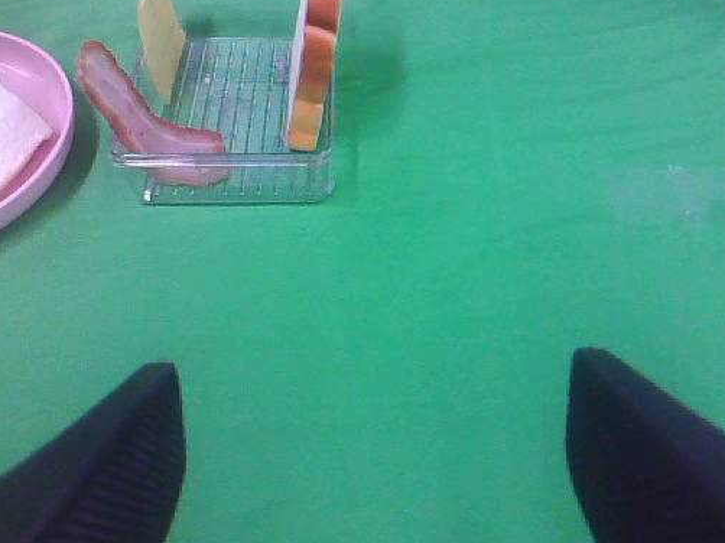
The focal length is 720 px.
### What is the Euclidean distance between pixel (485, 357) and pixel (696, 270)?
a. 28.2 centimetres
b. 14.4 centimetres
b.

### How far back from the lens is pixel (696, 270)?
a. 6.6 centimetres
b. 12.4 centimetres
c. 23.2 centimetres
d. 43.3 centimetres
d.

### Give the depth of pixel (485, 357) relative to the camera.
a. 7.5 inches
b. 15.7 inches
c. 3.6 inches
b.

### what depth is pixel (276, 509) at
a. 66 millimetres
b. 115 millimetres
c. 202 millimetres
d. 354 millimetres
d.

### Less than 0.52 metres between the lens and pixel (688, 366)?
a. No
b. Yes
b.

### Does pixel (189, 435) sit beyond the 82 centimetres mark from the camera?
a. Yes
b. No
b.

